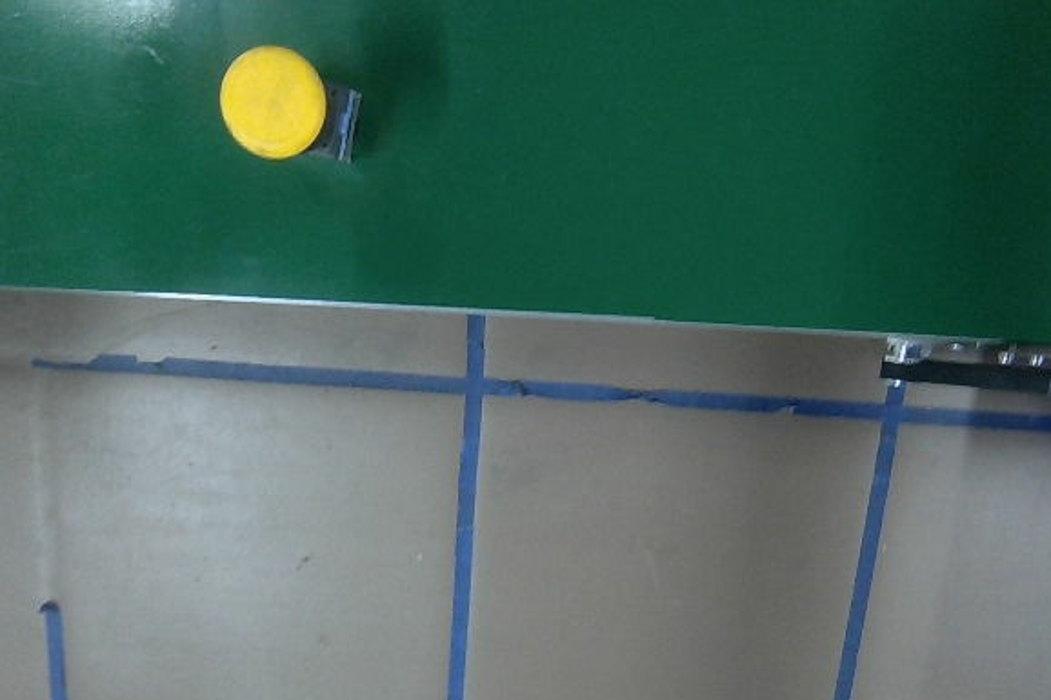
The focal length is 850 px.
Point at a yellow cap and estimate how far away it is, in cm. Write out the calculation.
Position in the image: (275, 100)
Opposite edges: (235, 139), (310, 64)
Span in the image = √((310 - 235)² + (139 - 64)²) = 106 px
Physical span ≈ 4.2 cm
Depth = focal length · physical span / span in the image = 850 · 4.2 / 106 = 33.7 cm
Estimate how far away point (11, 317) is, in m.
0.472
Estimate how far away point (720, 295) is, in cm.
39.4
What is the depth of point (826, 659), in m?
0.515
